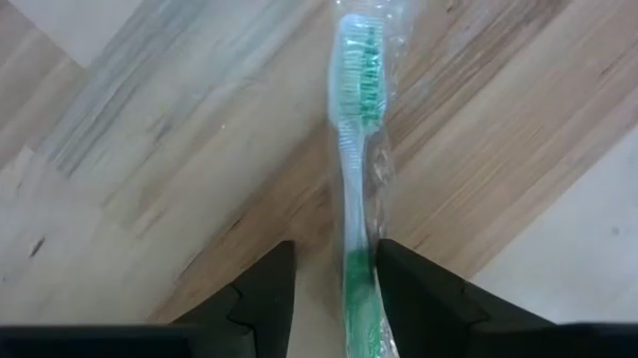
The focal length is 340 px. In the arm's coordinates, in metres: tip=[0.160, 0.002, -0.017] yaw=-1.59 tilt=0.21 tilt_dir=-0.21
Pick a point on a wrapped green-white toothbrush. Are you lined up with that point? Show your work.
Wrapped green-white toothbrush: at (358, 158)
Going straight down, the gripper lands at: (339, 252)
Gap right in the picture ≈ 0.005 m
Gap up in the picture ≈ 0.029 m
Picture right, in the arm's axes = (cos(yaw), sin(yaw)) = (cos(-1.59), sin(-1.59)) = (-0.019, -1.000)
Picture up, in the arm's axes = (-sin(yaw), cos(yaw)) = (1.000, -0.019)
Move = gap right × picture right + gap up × picture up = 0.005 × (-0.019, -1.000) + 0.029 × (1.000, -0.019) = (0.029, -0.006) m
Goal = tip + move = (0.160, 0.002) + (0.029, -0.006) = (0.189, -0.004) m
Length of the move = √(0.029² + (-0.006)²) = 0.030 m
Lined up (within 0.02 m)? 0.030 ≥ 0.02, so no
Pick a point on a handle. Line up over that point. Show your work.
Handle: at (361, 277)
Going straight down, the gripper lands at: (339, 252)
Gap right in the picture ≈ 0.006 m
Gap up in the picture ≈ -0.009 m
Picture right, in the arm's axes = (cos(yaw), sin(yaw)) = (cos(-1.59), sin(-1.59)) = (-0.019, -1.000)
Picture up, in the arm's axes = (-sin(yaw), cos(yaw)) = (1.000, -0.019)
Move = gap right × picture right + gap up × picture up = 0.006 × (-0.019, -1.000) + (-0.009) × (1.000, -0.019) = (-0.009, -0.006) m
Goal = tip + move = (0.160, 0.002) + (-0.009, -0.006) = (0.151, -0.004) m
Length of the move = √((-0.009)² + (-0.006)²) = 0.011 m
Lined up already (within 0.02 m)? 0.011 < 0.02, so yes
